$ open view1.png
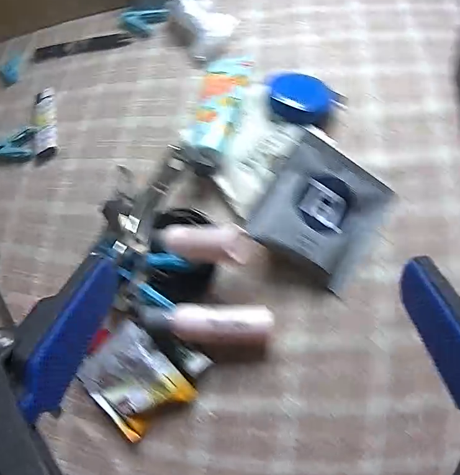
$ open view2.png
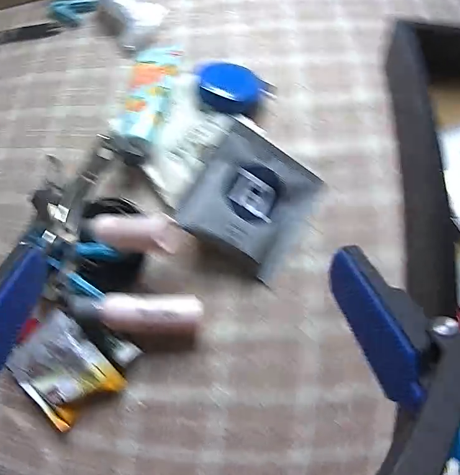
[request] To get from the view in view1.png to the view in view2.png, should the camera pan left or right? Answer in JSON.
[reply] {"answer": "right"}
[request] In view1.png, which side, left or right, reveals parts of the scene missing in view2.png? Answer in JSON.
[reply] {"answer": "left"}
